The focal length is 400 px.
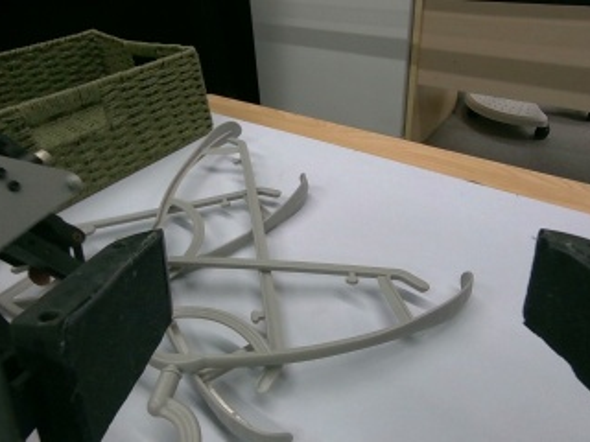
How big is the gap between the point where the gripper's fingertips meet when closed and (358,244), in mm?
268

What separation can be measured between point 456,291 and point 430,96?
148.7cm

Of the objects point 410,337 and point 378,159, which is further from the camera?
point 378,159

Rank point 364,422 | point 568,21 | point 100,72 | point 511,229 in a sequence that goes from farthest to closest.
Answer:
point 568,21 → point 100,72 → point 511,229 → point 364,422

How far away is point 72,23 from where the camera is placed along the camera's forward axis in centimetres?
113.6

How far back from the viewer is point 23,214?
0.192 meters

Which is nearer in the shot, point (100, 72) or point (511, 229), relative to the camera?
point (511, 229)

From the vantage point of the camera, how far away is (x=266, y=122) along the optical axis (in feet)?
2.054

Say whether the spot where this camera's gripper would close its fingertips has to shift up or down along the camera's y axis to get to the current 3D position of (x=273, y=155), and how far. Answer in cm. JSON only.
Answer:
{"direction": "up", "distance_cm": 9.2}

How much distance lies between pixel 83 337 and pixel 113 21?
1.387 metres

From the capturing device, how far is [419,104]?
1.547 m

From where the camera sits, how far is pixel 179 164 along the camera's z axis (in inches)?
20.69

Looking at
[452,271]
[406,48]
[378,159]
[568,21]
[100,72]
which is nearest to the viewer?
[452,271]

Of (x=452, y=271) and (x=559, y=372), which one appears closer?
(x=559, y=372)

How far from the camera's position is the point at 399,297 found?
1.012 feet

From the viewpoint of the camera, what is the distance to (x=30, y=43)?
3.644 feet

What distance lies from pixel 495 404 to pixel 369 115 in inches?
58.33

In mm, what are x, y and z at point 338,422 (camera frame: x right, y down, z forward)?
(27, 125, 246)

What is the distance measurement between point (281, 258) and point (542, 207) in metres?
0.269

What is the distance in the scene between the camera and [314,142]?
0.542 m

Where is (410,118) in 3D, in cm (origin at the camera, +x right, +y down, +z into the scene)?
(44.8, -39.7, 153.5)

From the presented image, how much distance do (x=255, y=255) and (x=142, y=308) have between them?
29.6 cm

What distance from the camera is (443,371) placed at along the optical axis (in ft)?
0.874

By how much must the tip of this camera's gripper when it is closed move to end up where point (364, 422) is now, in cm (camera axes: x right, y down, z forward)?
(2.9, 11.8, 13.3)

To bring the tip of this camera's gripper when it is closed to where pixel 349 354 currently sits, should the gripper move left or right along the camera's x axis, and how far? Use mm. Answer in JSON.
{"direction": "right", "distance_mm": 26}

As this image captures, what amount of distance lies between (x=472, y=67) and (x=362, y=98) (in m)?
0.426

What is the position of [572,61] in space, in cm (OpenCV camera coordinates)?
(81.6, -46.9, 113.4)
